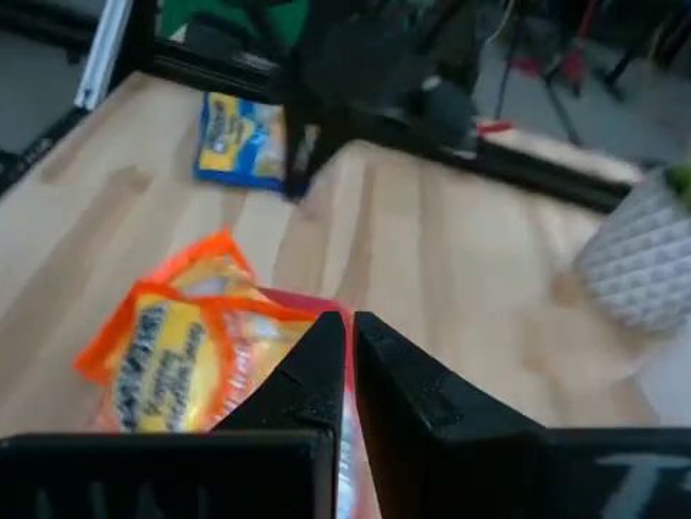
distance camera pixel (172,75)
56.3 centimetres

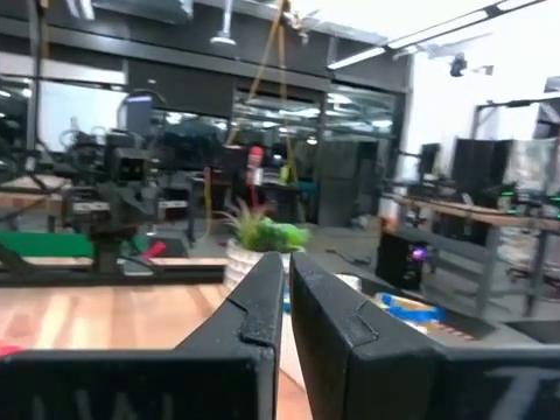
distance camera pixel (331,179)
574.5 centimetres

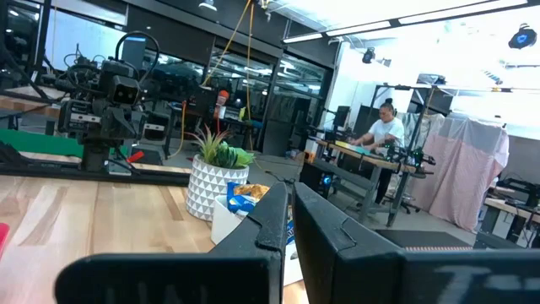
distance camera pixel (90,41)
431.3 centimetres

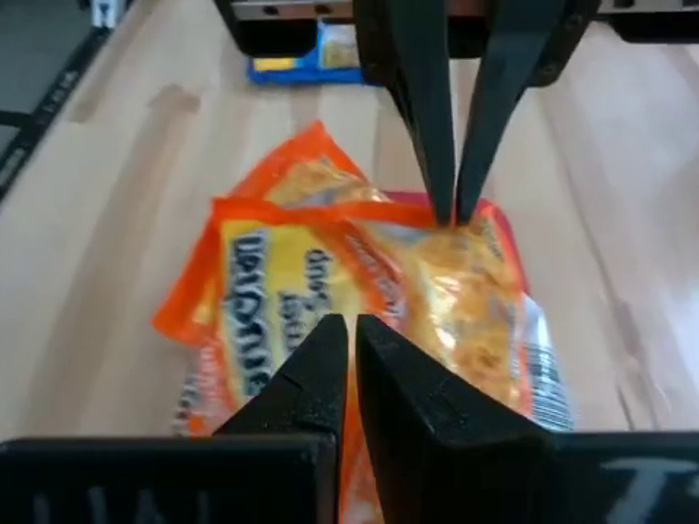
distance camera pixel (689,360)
27.3 centimetres

